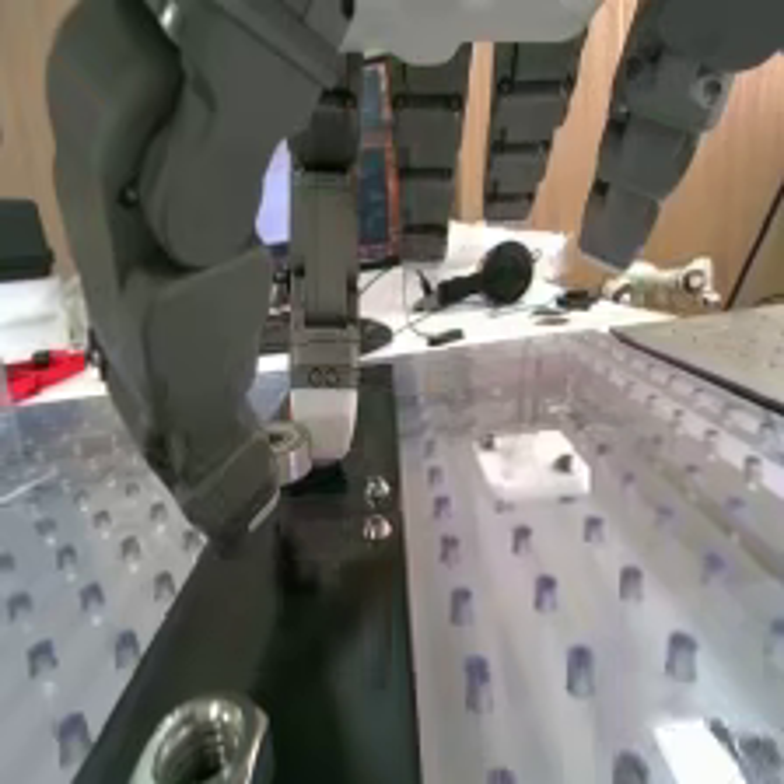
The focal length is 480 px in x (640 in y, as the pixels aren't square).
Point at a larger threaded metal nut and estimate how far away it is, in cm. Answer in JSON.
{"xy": [201, 743], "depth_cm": 7.8}
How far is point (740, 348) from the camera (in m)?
0.320
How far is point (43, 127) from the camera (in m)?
2.498
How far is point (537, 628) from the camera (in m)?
0.126
